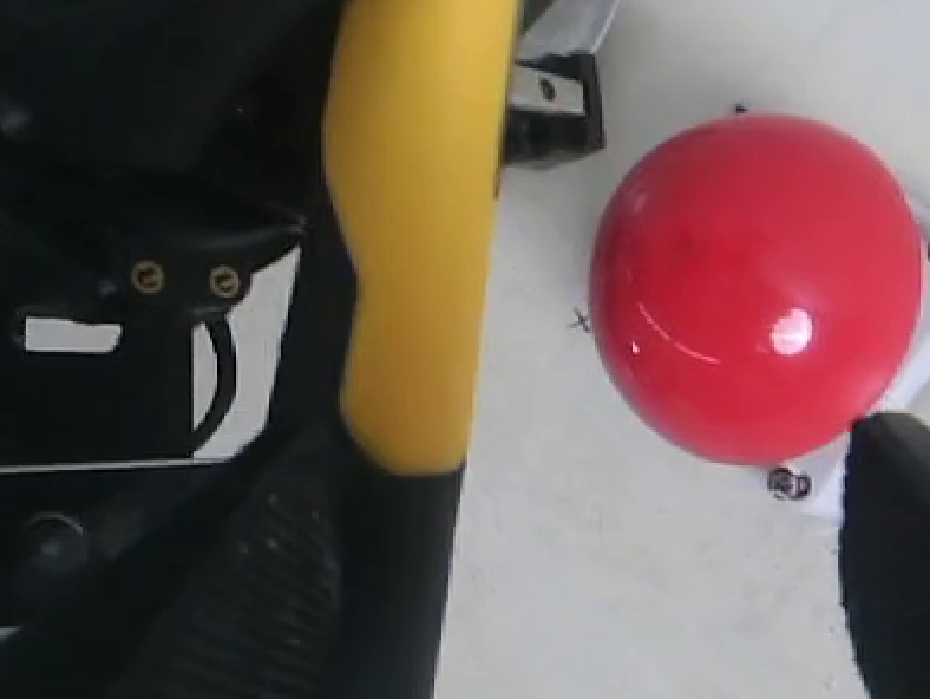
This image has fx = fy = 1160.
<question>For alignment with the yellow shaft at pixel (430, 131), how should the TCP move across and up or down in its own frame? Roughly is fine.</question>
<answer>left: 2cm, up: 4cm</answer>
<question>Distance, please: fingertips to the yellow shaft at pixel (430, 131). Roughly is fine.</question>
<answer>approx. 4cm</answer>
